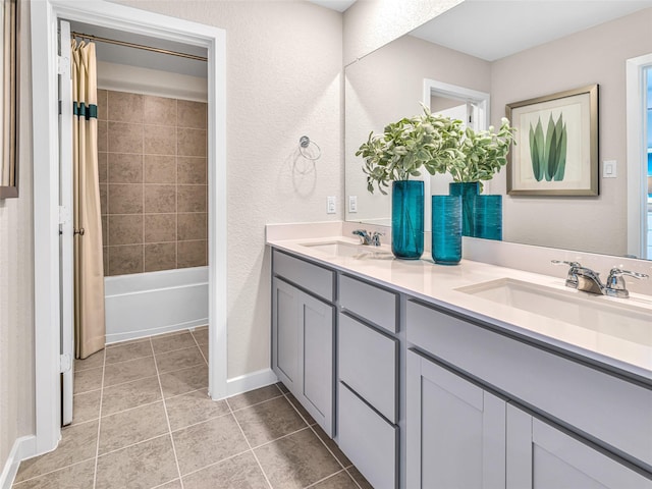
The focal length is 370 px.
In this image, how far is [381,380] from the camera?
1.26 meters

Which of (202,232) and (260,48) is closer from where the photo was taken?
(260,48)

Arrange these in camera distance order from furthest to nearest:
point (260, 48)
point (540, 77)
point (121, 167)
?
point (121, 167)
point (260, 48)
point (540, 77)

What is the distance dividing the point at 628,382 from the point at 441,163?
1038mm

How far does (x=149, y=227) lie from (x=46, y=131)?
6.54 feet

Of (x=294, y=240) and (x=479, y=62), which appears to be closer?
(x=479, y=62)

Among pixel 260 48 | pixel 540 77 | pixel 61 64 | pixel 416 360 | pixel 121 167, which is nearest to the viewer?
pixel 416 360

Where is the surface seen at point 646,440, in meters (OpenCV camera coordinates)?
(0.54, 0.33, 0.62)

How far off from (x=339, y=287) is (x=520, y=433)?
0.82m

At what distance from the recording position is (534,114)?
1.34 m

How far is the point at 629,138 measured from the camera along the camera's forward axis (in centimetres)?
110

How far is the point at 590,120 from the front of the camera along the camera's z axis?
46.6 inches

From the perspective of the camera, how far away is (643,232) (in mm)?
1090

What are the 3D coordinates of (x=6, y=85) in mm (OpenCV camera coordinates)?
(-1173, -586, 1345)

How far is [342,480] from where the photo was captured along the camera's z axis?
1476mm

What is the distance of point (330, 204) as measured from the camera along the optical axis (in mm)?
2402

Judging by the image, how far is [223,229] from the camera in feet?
6.64

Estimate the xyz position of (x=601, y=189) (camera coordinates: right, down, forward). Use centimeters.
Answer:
(88, -17, 117)

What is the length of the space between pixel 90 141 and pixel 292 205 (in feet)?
5.13

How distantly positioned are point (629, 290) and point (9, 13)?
2.34 meters

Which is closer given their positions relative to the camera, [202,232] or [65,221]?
[65,221]

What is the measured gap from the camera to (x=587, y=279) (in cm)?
110

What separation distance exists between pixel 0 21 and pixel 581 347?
198 cm
